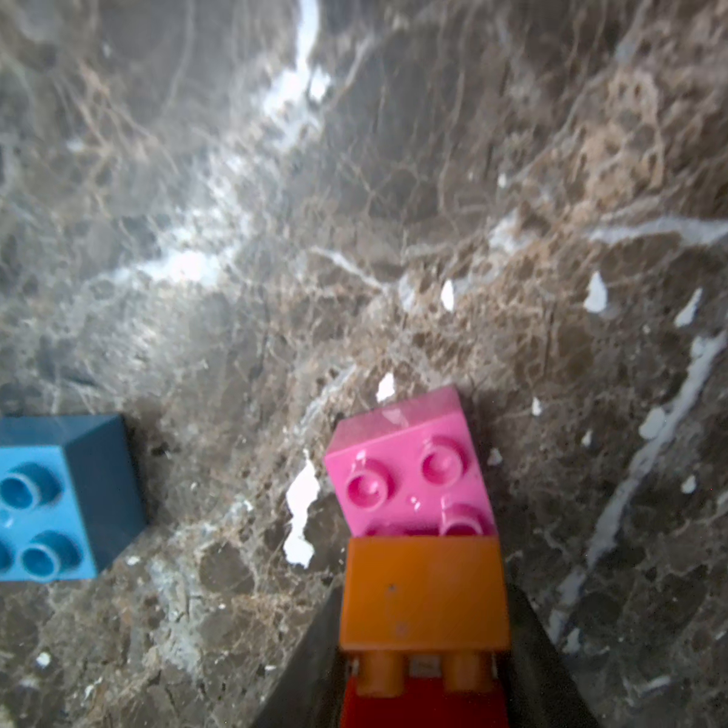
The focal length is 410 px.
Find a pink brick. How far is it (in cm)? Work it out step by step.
Position in the image: (400, 456)
Endpoints: (338, 500), (477, 458)
Size in the image = sqrt((477 - 338)^2 + (500 - 458)^2) = 145 px
Real size: about 3.1 cm
Distance from the camera = focal length * real size / size in the image = 410 * 3.1 / 145 = 8.8 cm
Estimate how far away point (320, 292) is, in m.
0.10
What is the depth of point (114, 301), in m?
0.10
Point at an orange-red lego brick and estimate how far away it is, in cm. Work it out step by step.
Position in the image: (424, 597)
Endpoints: (344, 595), (505, 594)
Size in the image = sqrt((505 - 344)^2 + (595 - 594)^2) = 161 px
Real size: about 3.1 cm
Distance from the camera = focal length * real size / size in the image = 410 * 3.1 / 161 = 7.9 cm
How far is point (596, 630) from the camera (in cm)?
12.4
